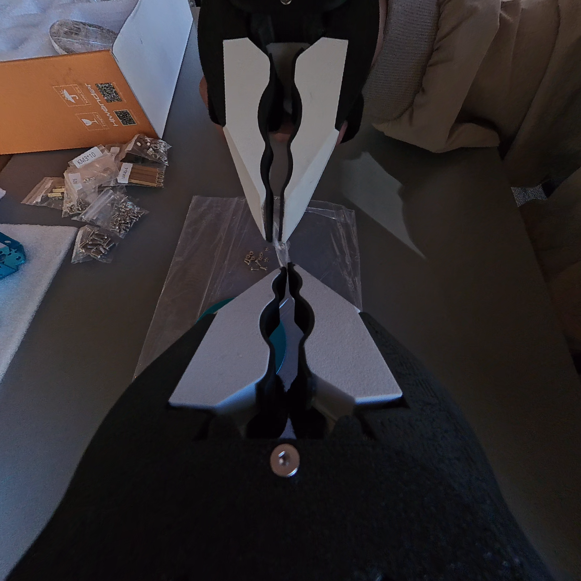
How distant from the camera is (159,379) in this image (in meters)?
0.070

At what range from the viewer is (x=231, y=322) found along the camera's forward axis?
0.299ft

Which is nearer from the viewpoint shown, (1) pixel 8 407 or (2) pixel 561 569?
(2) pixel 561 569

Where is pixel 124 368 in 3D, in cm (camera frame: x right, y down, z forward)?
(-13.1, 6.2, 19.3)

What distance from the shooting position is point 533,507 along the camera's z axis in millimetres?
149

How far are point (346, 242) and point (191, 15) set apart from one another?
1.725ft

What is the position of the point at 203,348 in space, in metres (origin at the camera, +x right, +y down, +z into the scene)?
(-0.029, 0.019, 0.080)

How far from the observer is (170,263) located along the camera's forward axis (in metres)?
0.231

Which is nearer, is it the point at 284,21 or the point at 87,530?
the point at 87,530

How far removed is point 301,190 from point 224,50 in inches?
3.15

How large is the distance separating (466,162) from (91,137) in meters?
0.432

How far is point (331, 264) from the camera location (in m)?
0.223

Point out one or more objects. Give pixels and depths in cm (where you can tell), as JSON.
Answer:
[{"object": "orange box", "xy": [63, 103], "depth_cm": 25.7}, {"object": "small clear bag", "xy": [280, 251]}, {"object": "large clear bag", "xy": [213, 251]}]

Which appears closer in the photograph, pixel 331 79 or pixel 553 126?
pixel 331 79

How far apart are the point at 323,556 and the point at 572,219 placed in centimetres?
35.6

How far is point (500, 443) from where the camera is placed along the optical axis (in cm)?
16.2

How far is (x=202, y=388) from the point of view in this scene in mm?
68

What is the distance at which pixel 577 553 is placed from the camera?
13.9 centimetres
